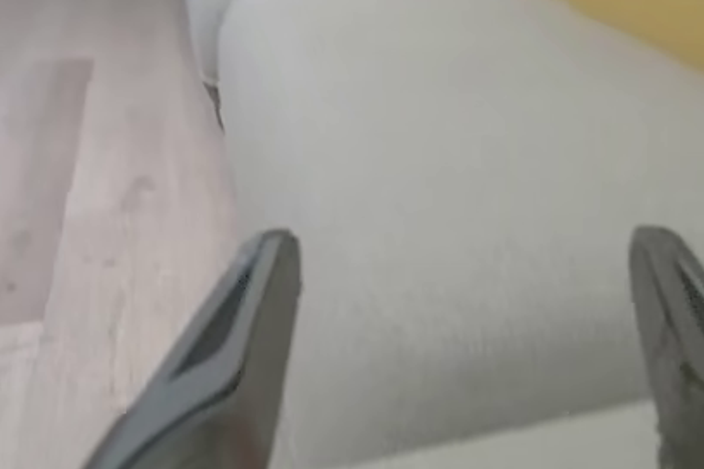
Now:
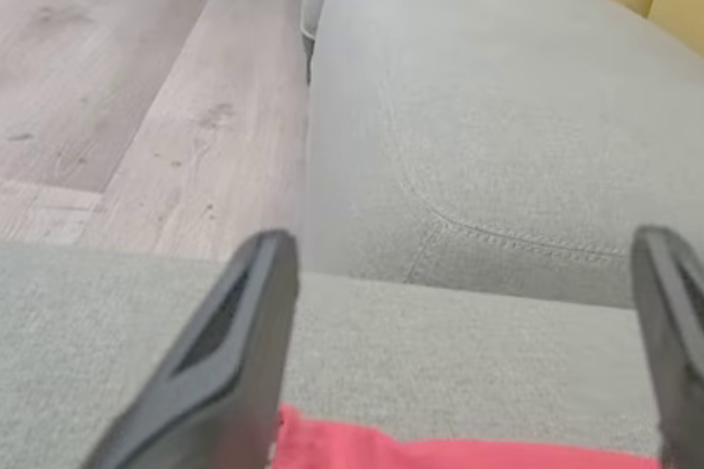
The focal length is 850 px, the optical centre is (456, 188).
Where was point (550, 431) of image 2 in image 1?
out of view
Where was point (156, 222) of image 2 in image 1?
[108, 337]
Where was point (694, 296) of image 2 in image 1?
on the gripper
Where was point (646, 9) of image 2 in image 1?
out of view
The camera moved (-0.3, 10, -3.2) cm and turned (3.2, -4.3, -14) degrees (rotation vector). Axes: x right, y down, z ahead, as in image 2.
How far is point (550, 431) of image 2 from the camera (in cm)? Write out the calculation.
Match in image 1: out of view, so can't triangulate
Depth by eye ≈ 29.6 cm
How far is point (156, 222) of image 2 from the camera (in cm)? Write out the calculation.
Match in image 1: (108, 337)
Lens distortion: small
With the camera's turn undone = (108, 337) rotated by (-3.2, 4.3, 14) degrees = (147, 301)
Parallax in y = 301 − 222 = 79 px
Pixels from centre = 301 − 188 = 113 px
Depth = (focal length × move down − pixels from centre × move ahead) / parallax = (850 × 10 − 113 × (-3.2)) / 79 = (8500 − (-361.6)) / 79 = 8861.6 / 79 = 112.2 cm
